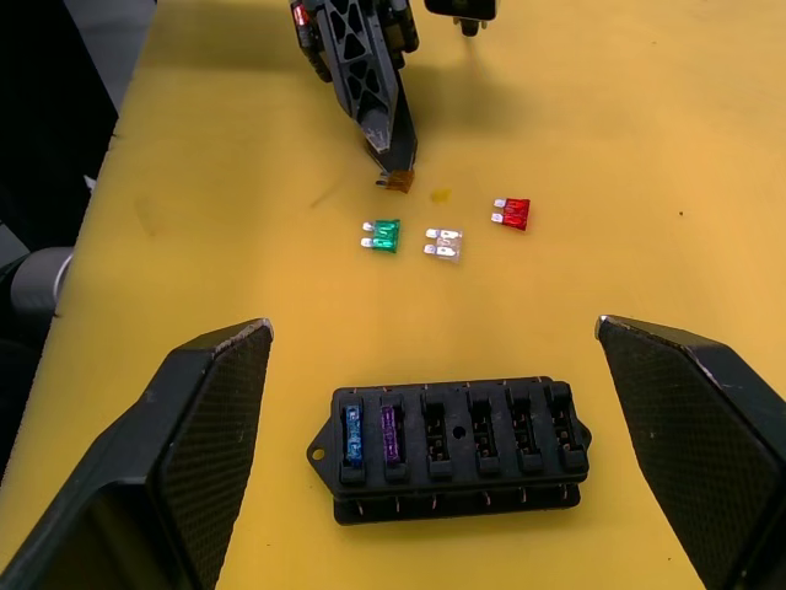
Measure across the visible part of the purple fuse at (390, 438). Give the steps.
Actual size: about 2.1 cm
Edge pixels: (387, 405), (393, 465)
Size in pixels = sqrt((393 - 387)^2 + (465 - 405)^2) = 60 px
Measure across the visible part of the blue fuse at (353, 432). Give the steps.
Actual size: about 2.1 cm
Edge pixels: (353, 405), (353, 466)
Size in pixels = 466 - 405 = 61 px
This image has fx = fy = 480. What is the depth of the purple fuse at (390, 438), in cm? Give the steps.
Distance = focal length * actual size / size in pixels = 480 * 2.1 / 60 = 16.8 cm
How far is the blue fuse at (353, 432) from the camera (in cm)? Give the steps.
Distance = focal length * actual size / size in pixels = 480 * 2.1 / 61 = 16.5 cm
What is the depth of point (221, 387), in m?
0.074
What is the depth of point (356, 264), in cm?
23.3
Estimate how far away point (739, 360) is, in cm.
7.3
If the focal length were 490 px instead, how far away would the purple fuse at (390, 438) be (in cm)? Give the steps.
Distance = focal length * actual size / size in pixels = 490 * 2.1 / 60 = 17.1 cm
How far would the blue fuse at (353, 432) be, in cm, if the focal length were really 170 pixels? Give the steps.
Distance = focal length * actual size / size in pixels = 170 * 2.1 / 61 = 5.9 cm
